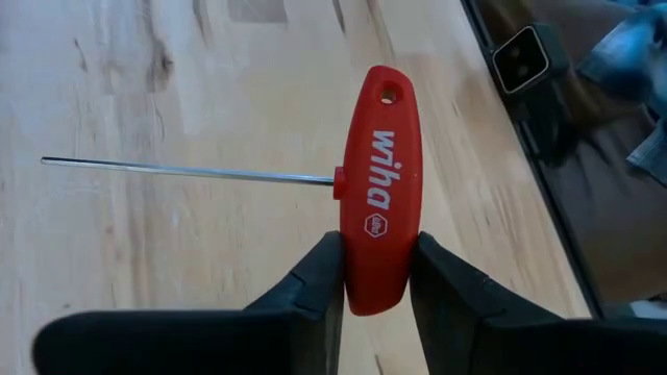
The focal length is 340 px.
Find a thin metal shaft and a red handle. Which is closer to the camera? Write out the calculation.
Thin metal shaft: pixel (130, 167), depth ≈ 19.4 cm
Red handle: pixel (378, 175), depth ≈ 10.0 cm
Depths: 10.0 < 19.4
Closer: red handle
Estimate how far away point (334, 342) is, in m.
0.079
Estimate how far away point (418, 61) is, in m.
0.295
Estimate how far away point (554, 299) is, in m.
0.258
